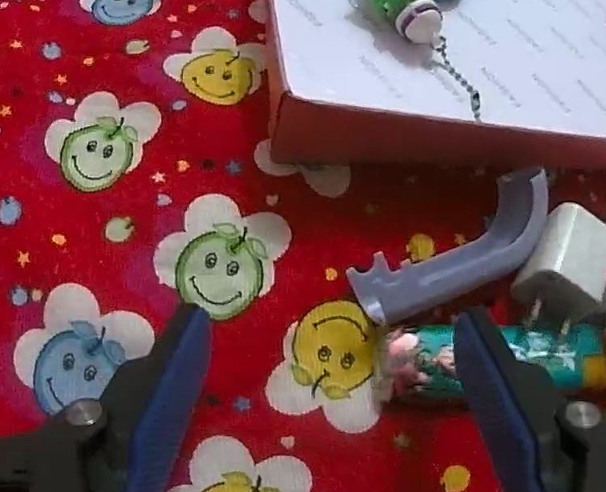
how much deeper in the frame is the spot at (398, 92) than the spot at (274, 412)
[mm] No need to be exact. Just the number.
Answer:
44
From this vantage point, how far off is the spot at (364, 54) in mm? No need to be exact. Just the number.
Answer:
182
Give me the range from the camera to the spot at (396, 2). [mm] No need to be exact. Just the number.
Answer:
175
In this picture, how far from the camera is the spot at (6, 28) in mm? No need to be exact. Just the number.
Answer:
163
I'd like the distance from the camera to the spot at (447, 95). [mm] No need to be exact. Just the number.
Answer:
180
